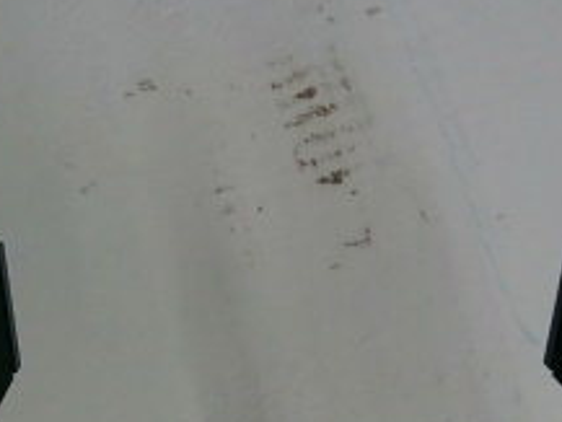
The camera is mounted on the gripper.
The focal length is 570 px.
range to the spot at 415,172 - 290 mm
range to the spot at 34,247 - 251 mm
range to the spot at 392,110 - 296 mm
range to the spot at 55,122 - 265 mm
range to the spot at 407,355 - 268 mm
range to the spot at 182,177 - 270 mm
